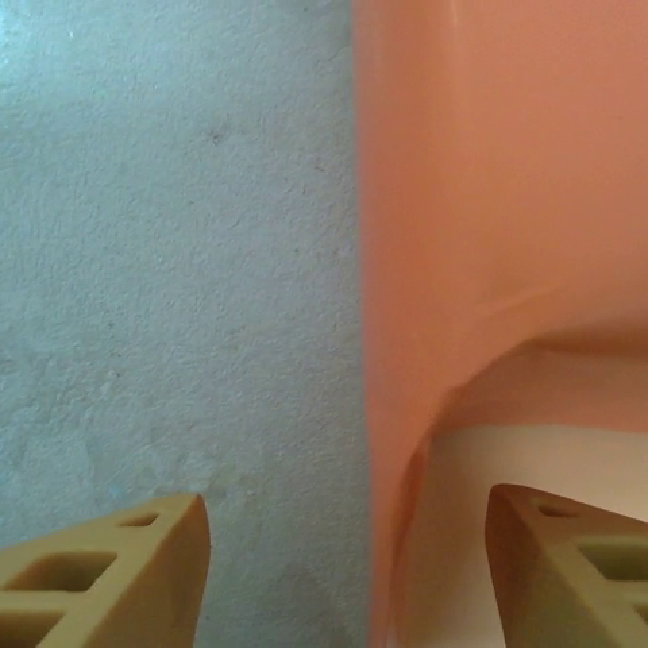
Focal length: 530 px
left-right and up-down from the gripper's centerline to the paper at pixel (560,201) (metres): 0.05 to the right, then 0.04 up
